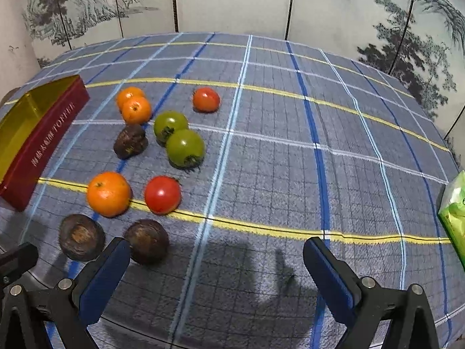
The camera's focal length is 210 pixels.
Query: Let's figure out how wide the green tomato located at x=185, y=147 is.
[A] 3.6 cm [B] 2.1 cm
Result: [A]
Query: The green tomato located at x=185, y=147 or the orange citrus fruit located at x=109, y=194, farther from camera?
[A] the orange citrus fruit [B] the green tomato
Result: [B]
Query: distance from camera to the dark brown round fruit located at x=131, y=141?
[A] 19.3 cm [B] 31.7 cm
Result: [A]
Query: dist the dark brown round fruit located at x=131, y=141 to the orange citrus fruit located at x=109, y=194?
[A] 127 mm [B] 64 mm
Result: [B]
